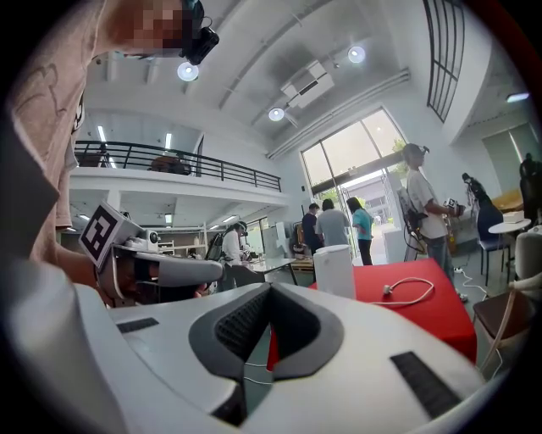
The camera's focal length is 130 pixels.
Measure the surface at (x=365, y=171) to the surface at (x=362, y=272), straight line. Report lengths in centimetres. About 342.9 centimetres
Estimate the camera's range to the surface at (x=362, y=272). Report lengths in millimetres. About 658 millimetres
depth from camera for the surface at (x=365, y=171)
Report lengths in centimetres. About 293.6 centimetres
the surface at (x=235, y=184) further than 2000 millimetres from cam Yes
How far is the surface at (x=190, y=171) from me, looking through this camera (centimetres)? About 274.8 centimetres
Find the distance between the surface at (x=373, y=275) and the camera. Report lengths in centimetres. About 57.7 centimetres
